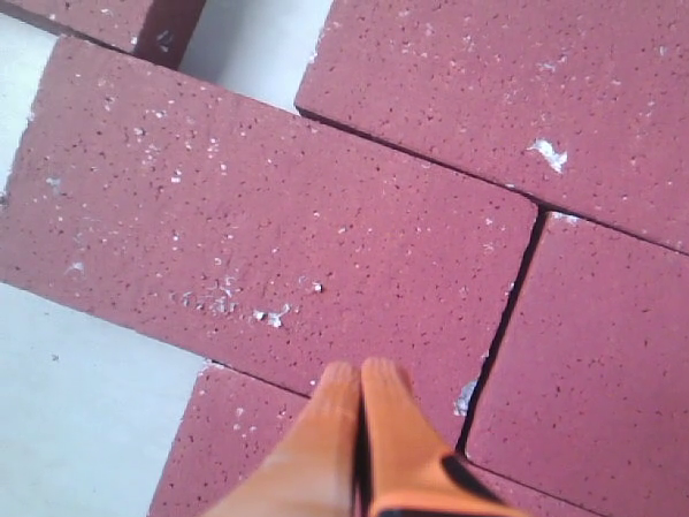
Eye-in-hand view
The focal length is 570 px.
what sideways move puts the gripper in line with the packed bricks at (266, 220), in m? 0.044 m left or so.
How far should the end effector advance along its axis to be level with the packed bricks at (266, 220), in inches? About 5.9 in.
